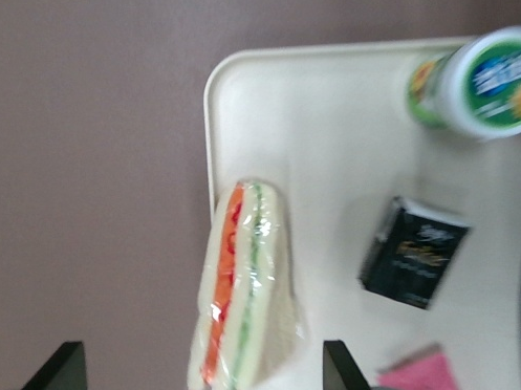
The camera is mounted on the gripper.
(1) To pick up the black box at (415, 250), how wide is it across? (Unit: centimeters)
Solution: 5.3 centimeters
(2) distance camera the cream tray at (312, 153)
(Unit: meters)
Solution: 0.307 meters
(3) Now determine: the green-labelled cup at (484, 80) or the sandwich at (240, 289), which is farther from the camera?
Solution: the sandwich
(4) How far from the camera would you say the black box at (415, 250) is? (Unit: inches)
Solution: 11.4 inches
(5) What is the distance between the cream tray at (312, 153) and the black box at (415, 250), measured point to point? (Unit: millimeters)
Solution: 102 millimeters
